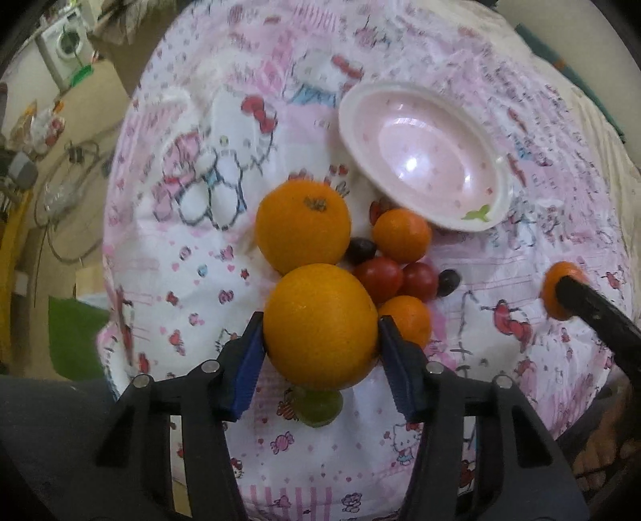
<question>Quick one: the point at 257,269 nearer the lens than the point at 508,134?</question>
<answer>Yes.</answer>
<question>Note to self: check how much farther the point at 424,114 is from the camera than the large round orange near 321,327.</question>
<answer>15.1 cm behind.</answer>
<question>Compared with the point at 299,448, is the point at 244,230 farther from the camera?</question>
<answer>Yes.</answer>
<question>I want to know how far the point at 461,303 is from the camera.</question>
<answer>The point at 461,303 sits about 18.0 cm away.</answer>
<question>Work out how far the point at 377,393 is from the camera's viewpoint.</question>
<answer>Somewhere near 14.3 cm.</answer>
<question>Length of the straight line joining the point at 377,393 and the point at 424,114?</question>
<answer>My estimate is 29.4 cm.</answer>
